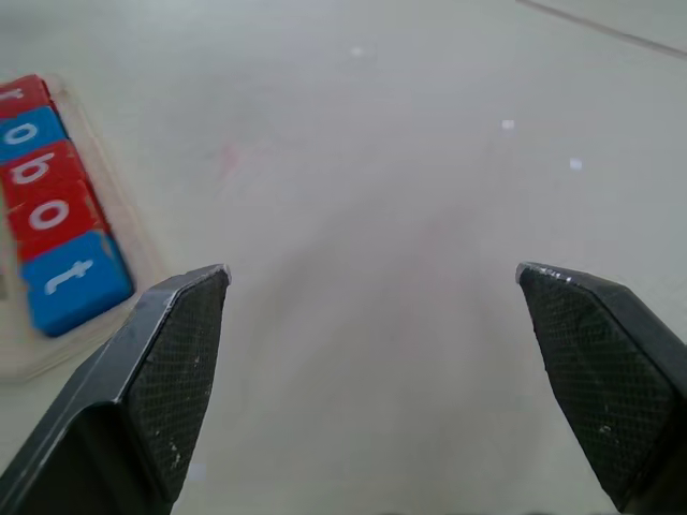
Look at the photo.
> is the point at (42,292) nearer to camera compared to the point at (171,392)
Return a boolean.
false
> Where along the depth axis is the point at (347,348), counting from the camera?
13.2 cm
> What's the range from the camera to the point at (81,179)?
17.7 cm
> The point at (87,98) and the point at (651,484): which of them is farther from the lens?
the point at (87,98)
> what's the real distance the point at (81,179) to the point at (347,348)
13.4 cm
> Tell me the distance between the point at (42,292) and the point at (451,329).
13.9 cm
